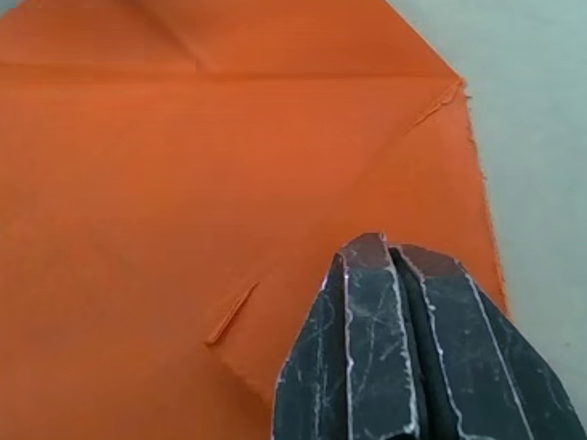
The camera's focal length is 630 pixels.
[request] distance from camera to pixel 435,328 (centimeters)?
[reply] 6.9 cm.
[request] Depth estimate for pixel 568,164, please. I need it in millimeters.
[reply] 115 mm.
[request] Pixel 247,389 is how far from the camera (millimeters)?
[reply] 98 mm.
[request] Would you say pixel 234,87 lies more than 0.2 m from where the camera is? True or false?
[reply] False.
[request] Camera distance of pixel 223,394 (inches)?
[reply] 3.9 in.
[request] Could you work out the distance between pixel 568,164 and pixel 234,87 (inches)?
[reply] 2.7 in.
